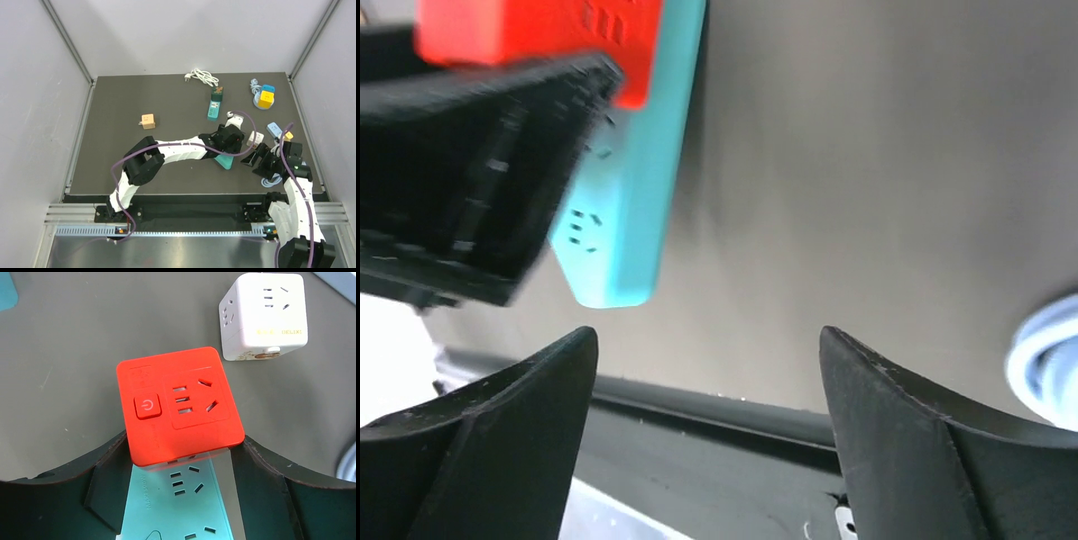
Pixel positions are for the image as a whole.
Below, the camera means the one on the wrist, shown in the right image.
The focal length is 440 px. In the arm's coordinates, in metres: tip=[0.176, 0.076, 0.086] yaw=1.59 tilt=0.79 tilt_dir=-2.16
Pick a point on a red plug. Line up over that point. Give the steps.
Red plug: pixel (528, 33)
Going straight down, the gripper lands at: (817, 260)
Error right in the image ≈ -0.053 m
Error up in the image ≈ 0.090 m
Image right, in the arm's axes = (cos(yaw), sin(yaw)) = (cos(1.59), sin(1.59)) = (-0.019, 1.000)
Image up, in the arm's axes = (-sin(yaw), cos(yaw)) = (-1.000, -0.019)
Move = error right × image right + error up × image up = -0.053 × (-0.019, 1.000) + 0.090 × (-1.000, -0.019) = (-0.089, -0.055) m
Target = tip + move = (0.176, 0.076) + (-0.089, -0.055) = (0.087, 0.021) m
Length of the move = √((-0.089)² + (-0.055)²) = 0.105 m
Already lined up (within 0.02 m)? 0.105 ≥ 0.02, so no
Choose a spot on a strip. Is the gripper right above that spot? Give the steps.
Strip: pixel (625, 226)
Going straight down, the gripper lands at: (817, 260)
Error right in the image ≈ -0.064 m
Error up in the image ≈ 0.018 m
Image right, in the arm's axes = (cos(yaw), sin(yaw)) = (cos(1.59), sin(1.59)) = (-0.019, 1.000)
Image up, in the arm's axes = (-sin(yaw), cos(yaw)) = (-1.000, -0.019)
Move = error right × image right + error up × image up = -0.064 × (-0.019, 1.000) + 0.018 × (-1.000, -0.019) = (-0.017, -0.064) m
Target = tip + move = (0.176, 0.076) + (-0.017, -0.064) = (0.159, 0.012) m
Length of the move = √((-0.017)² + (-0.064)²) = 0.066 m
Lined up (within 0.02 m)? 0.066 ≥ 0.02, so no
